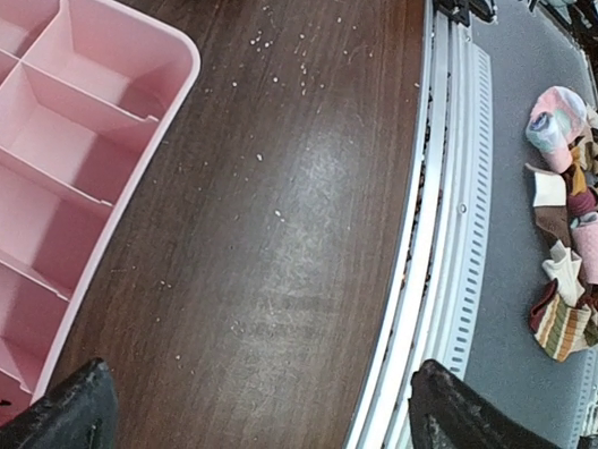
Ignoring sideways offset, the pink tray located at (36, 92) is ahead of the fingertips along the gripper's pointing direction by 0.20m.
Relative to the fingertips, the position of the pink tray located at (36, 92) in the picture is higher.
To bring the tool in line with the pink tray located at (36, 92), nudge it left.
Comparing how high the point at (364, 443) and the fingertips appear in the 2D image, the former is lower.
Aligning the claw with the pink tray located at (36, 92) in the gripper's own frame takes 0.17m left and 0.05m up.
